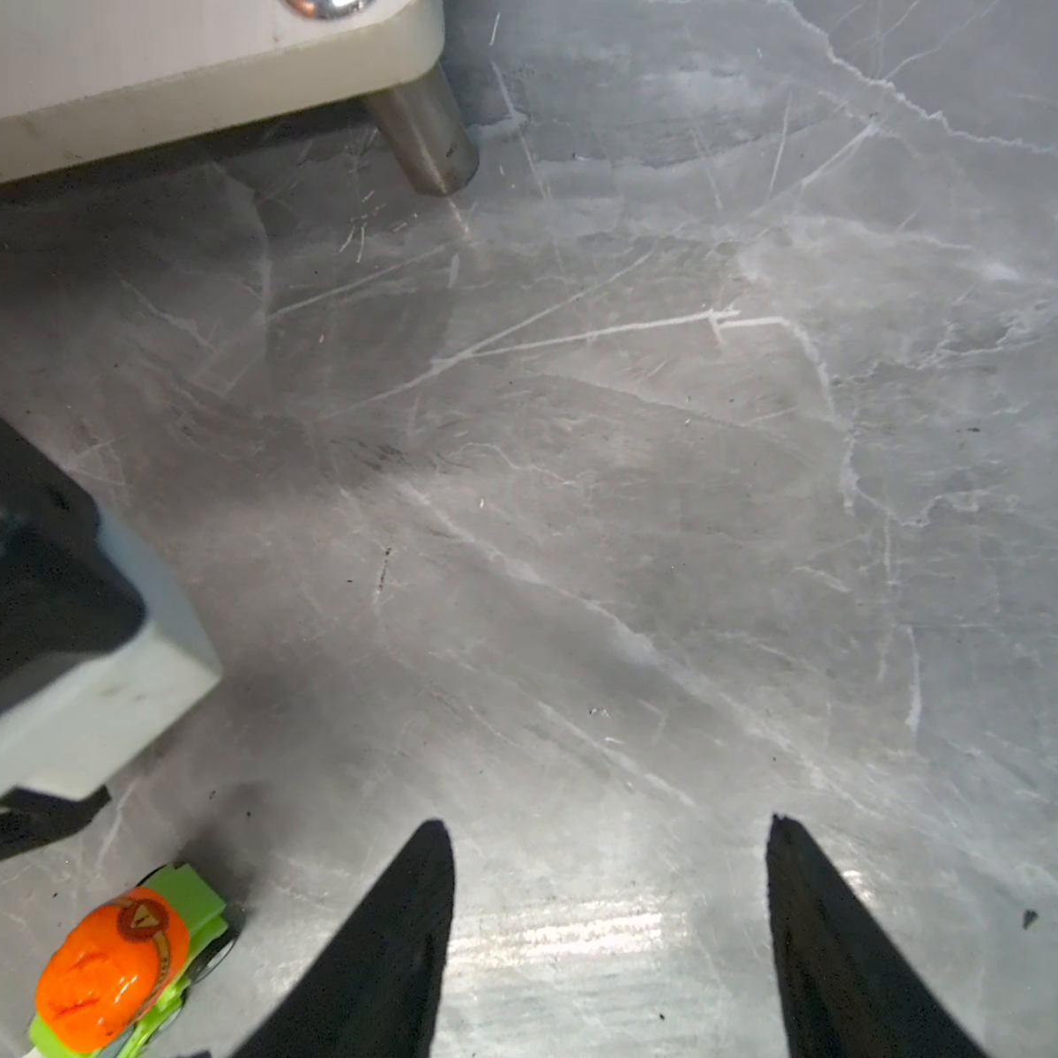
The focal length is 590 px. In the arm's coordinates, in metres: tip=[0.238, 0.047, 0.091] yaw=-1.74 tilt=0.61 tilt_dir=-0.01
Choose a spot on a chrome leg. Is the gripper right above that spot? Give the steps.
Chrome leg: pixel (413, 112)
Going straight down, the gripper lands at: (634, 734)
Error right in the picture ≈ -0.057 m
Error up in the picture ≈ 0.164 m
Picture right, in the arm's axes = (cos(yaw), sin(yaw)) = (cos(-1.74), sin(-1.74)) = (-0.168, -0.986)
Picture up, in the arm's axes = (-sin(yaw), cos(yaw)) = (0.986, -0.168)
Move = error right × picture right + error up × picture up = -0.057 × (-0.168, -0.986) + 0.164 × (0.986, -0.168) = (0.171, 0.029) m
Target = tip + move = (0.238, 0.047) + (0.171, 0.029) = (0.409, 0.076) m
Length of the move = √(0.171² + 0.029²) = 0.173 m
Lined up (within 0.02 m)? 0.173 ≥ 0.02, so no
